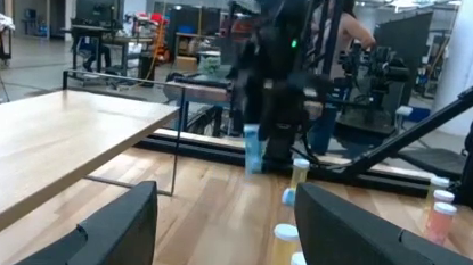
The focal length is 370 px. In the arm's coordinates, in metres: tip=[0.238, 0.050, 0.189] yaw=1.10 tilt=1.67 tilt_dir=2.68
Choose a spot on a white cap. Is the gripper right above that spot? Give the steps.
White cap: pixel (284, 231)
Where the gripper would land: below the image
Error right in the image ≈ 0.097 m
Error up in the image ≈ 0.260 m
Image right, in the arm's axes = (cos(yaw), sin(yaw)) = (cos(1.10), sin(1.10)) = (0.454, 0.891)
Image up, in the arm's axes = (-sin(yaw), cos(yaw)) = (-0.891, 0.454)
Move = error right × image right + error up × image up = 0.097 × (0.454, 0.891) + 0.260 × (-0.891, 0.454) = (-0.188, 0.204) m
Goal = tip + move = (0.238, 0.050) + (-0.188, 0.204) = (0.050, 0.254) m
Distance to move = √((-0.188)² + 0.204²) = 0.277 m
Lined up (within 0.02 m)? 0.277 ≥ 0.02, so no
